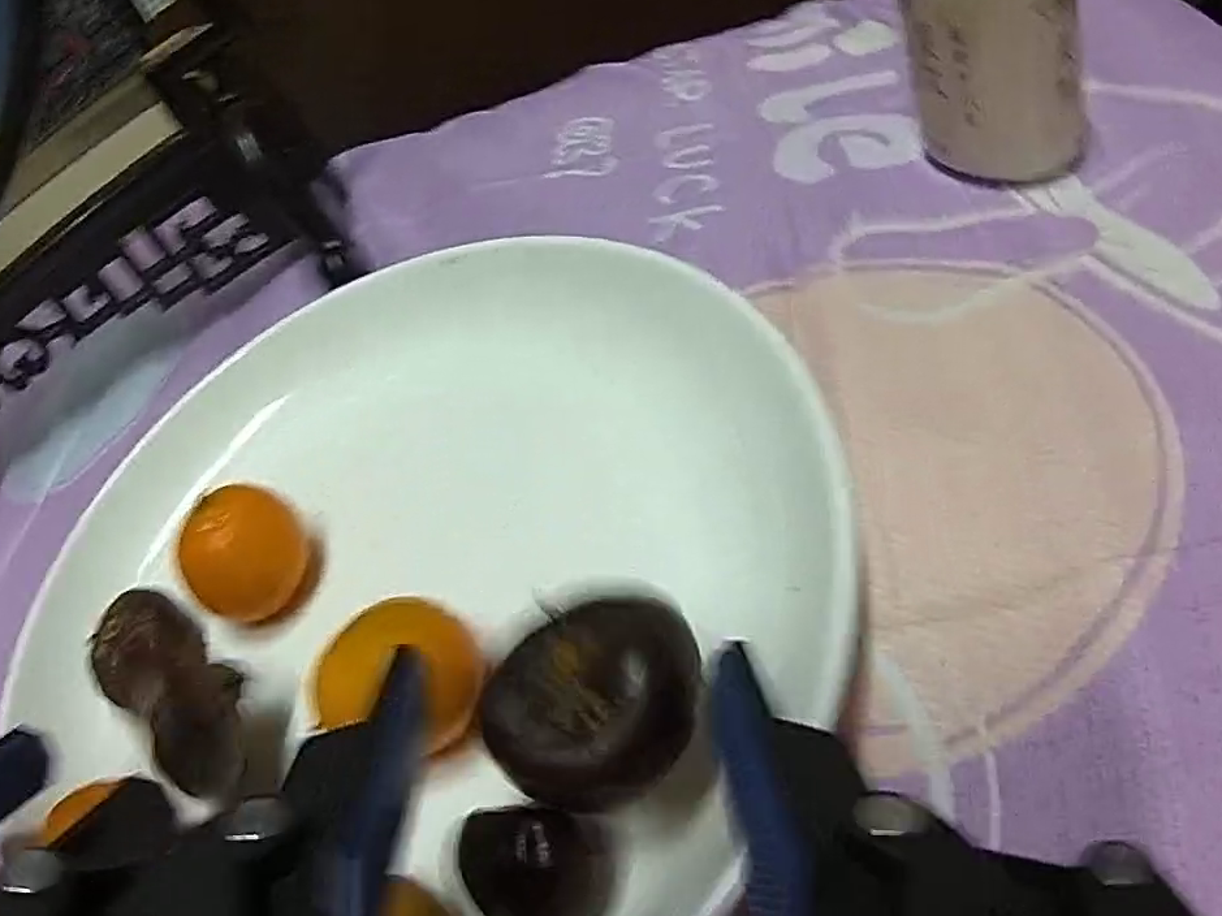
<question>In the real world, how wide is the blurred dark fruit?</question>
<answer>I'd estimate 4.4 centimeters.</answer>
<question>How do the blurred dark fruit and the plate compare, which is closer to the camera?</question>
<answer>The blurred dark fruit is closer to the camera.</answer>
